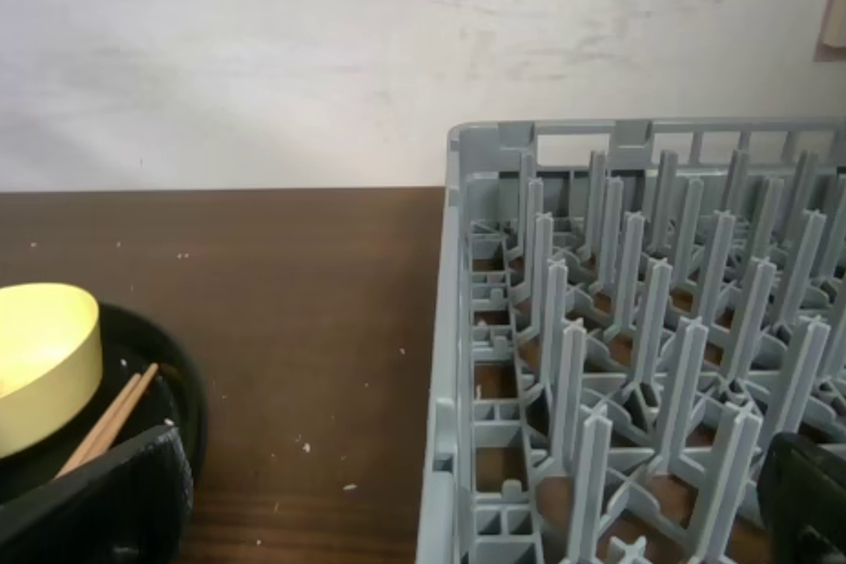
### Check: the round black tray seen at x=139, y=345 lies to the left of the end effector? Write 1 for yes and 0 for no.
1

### What's the lateral misalignment of the grey rack seen at x=646, y=323 relative to the jaws in centimetres?
Something like 10 centimeters to the right.

### How far are the tips of the gripper jaws from the yellow bowl seen at x=10, y=342 in centimetres?
Around 40 centimeters, I'd say.

### Approach-axis distance from fingertips to the grey rack seen at x=646, y=323, please. Give it in centimetres.
Roughly 20 centimeters ahead of the tips.

### Along the direction of approach, how far does the round black tray seen at x=139, y=345 lie ahead of the tips in centimetres?
Close to 24 centimeters.

